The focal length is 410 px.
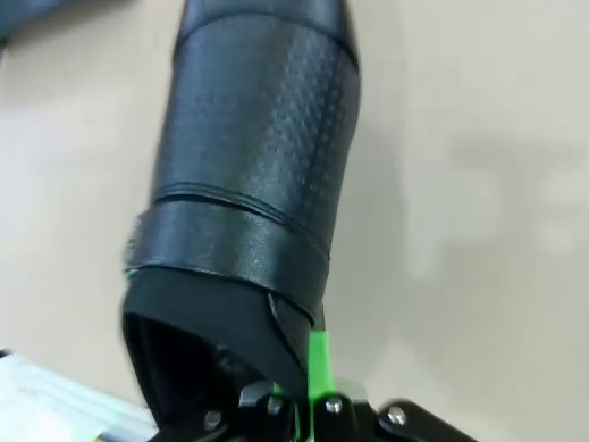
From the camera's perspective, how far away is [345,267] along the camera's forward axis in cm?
25.9

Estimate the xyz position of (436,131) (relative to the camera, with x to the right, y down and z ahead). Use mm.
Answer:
(84, -54, 233)

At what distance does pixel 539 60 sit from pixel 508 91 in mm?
30

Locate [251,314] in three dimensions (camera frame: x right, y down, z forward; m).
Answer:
(-0.011, 0.023, 0.102)

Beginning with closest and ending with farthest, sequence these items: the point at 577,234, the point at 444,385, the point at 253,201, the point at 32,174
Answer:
the point at 253,201 → the point at 577,234 → the point at 444,385 → the point at 32,174

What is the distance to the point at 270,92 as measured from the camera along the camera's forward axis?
11.9 centimetres

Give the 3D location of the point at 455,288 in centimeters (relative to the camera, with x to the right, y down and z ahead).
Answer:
(9.8, 4.0, 23.6)

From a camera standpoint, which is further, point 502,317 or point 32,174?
point 32,174

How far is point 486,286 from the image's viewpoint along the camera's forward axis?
0.230 meters

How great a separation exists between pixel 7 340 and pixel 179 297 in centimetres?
45.6

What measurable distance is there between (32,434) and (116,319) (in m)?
0.443

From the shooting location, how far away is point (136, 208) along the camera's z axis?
30.9 centimetres

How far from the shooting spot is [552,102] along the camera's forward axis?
8.14 inches

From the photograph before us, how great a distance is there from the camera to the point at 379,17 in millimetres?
236

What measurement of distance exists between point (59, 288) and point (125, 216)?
12.0 cm

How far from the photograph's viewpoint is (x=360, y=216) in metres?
0.253

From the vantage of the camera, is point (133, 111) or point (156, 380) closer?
point (156, 380)

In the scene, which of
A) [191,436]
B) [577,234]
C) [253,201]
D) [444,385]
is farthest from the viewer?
[444,385]

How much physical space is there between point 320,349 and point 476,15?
0.716ft

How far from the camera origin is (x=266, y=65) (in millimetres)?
121

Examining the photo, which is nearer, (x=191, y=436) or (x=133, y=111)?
(x=191, y=436)

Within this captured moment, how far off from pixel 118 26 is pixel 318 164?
28.2 cm

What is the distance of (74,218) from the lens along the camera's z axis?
1.101ft
